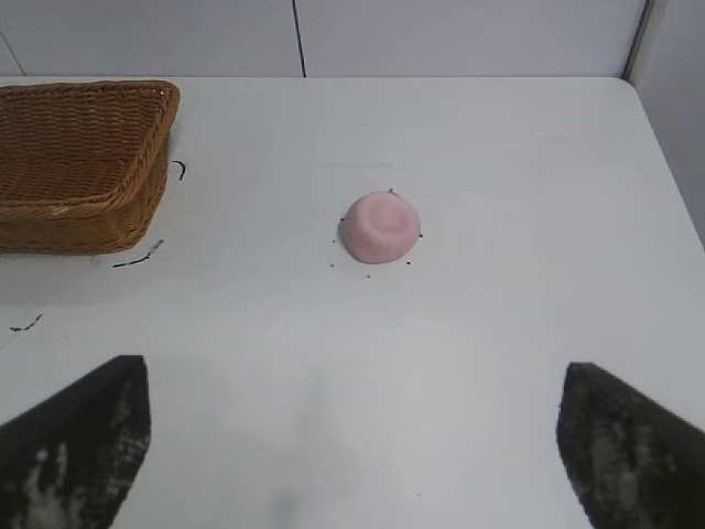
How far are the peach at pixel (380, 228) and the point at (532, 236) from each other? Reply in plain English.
Roughly 13.9 cm in a straight line.
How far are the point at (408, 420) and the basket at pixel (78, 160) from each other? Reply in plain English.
Roughly 44.0 cm in a straight line.
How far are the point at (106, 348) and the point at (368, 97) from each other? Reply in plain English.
Roughly 40.6 cm in a straight line.
